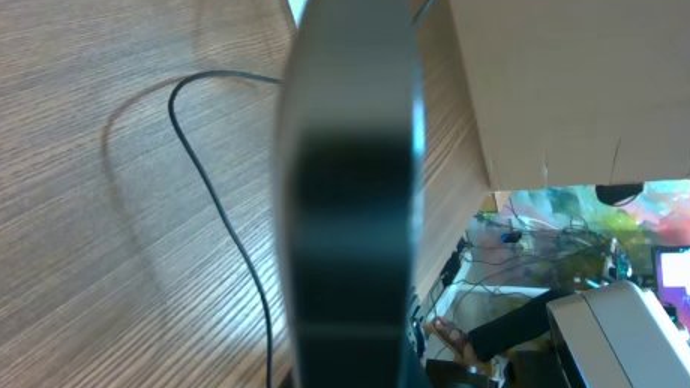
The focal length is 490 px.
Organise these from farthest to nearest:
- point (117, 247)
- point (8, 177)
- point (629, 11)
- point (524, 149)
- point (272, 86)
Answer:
point (524, 149)
point (629, 11)
point (272, 86)
point (117, 247)
point (8, 177)

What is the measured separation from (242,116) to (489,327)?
1666 millimetres

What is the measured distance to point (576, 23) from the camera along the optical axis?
2.383 feet

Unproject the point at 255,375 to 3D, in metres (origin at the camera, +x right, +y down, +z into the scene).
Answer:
(-0.083, 0.169, 0.458)

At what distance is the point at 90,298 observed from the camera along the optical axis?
0.34m

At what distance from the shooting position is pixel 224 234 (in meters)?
0.43

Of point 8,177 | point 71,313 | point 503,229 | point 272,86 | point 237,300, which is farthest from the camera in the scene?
point 503,229

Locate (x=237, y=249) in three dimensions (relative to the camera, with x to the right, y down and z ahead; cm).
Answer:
(-9.6, 5.0, 44.3)

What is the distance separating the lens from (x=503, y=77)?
835 millimetres

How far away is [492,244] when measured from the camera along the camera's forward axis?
2456 mm

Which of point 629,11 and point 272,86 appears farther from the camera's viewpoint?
point 629,11

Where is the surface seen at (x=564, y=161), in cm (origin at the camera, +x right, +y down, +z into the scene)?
(39.1, -5.9, 85.1)

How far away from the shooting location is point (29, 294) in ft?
1.01

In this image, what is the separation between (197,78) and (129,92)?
6.4cm

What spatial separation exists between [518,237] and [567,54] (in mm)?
1789

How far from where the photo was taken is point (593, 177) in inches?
32.98

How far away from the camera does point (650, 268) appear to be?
2142mm

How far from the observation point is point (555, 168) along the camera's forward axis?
0.87m

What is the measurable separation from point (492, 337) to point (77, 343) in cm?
174.5

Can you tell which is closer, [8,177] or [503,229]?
[8,177]

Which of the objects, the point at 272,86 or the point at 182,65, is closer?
the point at 182,65

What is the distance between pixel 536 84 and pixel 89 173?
0.71m

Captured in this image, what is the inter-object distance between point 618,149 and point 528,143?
0.483 ft
